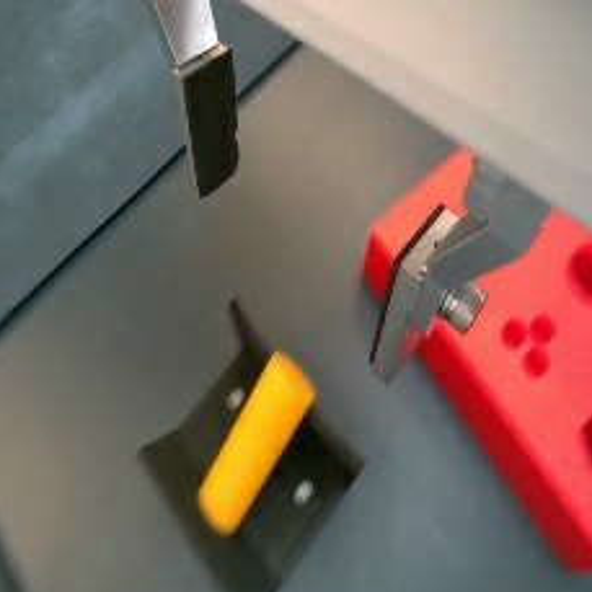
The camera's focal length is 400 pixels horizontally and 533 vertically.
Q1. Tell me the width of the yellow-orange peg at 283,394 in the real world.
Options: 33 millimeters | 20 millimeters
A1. 33 millimeters

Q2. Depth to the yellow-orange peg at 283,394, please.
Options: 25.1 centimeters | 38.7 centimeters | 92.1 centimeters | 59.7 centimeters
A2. 25.1 centimeters

